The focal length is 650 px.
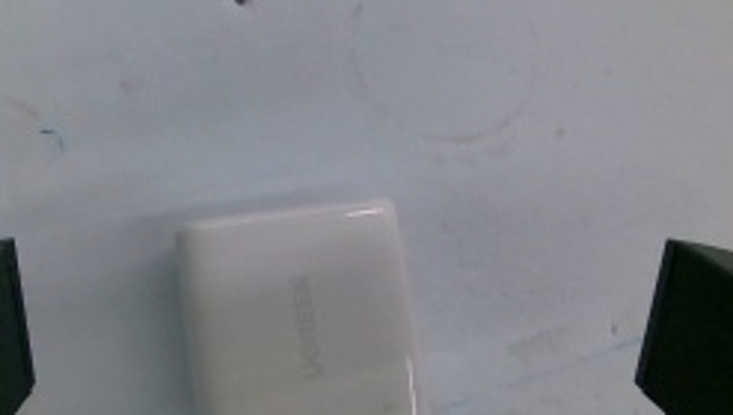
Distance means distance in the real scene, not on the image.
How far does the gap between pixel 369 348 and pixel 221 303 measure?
3.1cm

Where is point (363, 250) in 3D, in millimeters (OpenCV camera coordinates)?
(-1, 9, 132)

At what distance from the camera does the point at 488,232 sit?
16.8 centimetres

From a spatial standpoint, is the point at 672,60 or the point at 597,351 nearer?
the point at 597,351

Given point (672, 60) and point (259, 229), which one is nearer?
point (259, 229)

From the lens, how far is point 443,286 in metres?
0.162

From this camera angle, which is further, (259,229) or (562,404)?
(562,404)

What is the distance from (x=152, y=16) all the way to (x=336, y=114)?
5.2 centimetres

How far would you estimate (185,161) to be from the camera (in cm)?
15.3

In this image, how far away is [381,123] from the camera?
16.7cm

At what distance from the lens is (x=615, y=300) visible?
0.172m

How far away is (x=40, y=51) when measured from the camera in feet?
0.494

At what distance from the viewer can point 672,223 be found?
0.589 feet

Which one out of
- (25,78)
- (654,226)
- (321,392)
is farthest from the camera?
(654,226)

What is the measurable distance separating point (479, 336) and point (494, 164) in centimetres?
4.4

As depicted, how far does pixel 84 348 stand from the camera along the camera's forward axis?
13.9 cm

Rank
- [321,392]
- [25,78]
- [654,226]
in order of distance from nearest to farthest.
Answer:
[321,392] < [25,78] < [654,226]

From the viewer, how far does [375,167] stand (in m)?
0.164

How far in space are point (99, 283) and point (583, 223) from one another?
12.2cm

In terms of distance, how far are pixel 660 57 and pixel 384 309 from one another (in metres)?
0.112

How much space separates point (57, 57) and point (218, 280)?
0.074 meters

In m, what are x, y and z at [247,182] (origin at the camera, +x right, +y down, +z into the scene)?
(-0.029, -0.006, 0.156)

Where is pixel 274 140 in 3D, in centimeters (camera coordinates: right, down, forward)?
(-2.3, -1.6, 16.0)
